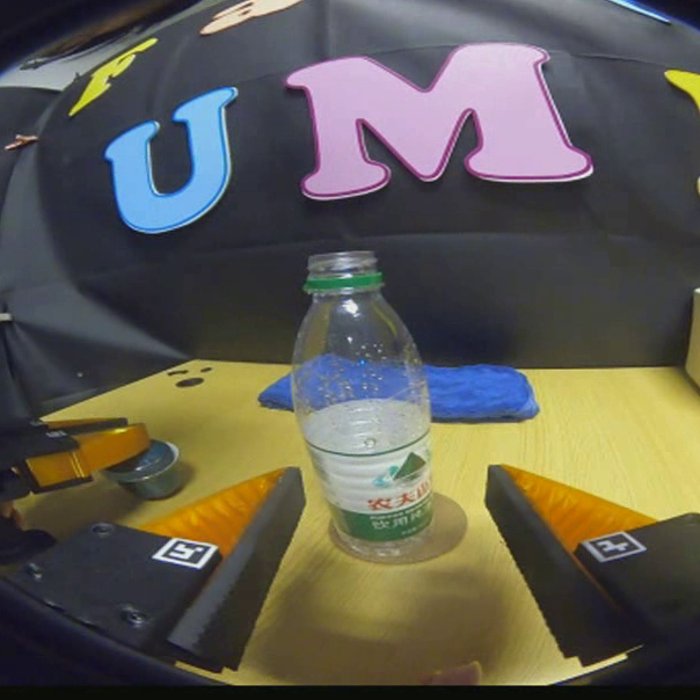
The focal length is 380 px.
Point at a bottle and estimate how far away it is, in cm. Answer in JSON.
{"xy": [358, 381], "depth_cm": 19.1}
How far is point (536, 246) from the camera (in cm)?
52.6
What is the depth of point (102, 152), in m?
0.547
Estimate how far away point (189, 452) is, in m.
0.443
